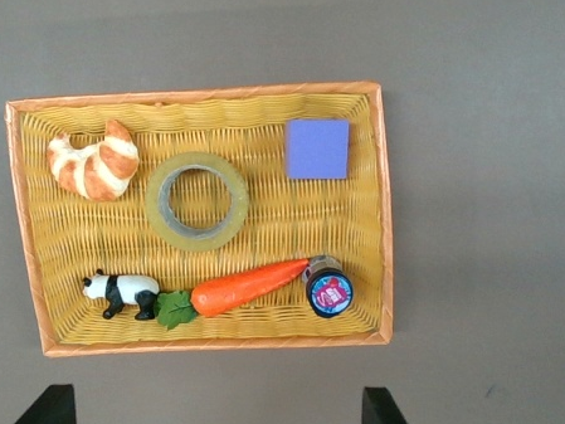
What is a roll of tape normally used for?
It is normally used for sticking things together or sealing packages.
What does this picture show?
A yellow wicker basket on a grey surface holds a toy croissant, a roll of tape, a purple-blue block, a toy panda, a toy carrot and a small jar with a dark lid, with two dark gripper fingers at the bottom edge.
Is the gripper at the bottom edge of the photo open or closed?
The gripper is open, with its two dark fingers set wide apart.
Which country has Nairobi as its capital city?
Kenya
Compare the spot at (545,414) with the tray at pixel (196,97): which one is closer to the camera? Reply in plain English.
The nearer to the camera, of the spot at (545,414) and the tray at pixel (196,97), is the tray at pixel (196,97).
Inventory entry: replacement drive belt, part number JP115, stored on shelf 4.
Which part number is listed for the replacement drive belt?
JP115
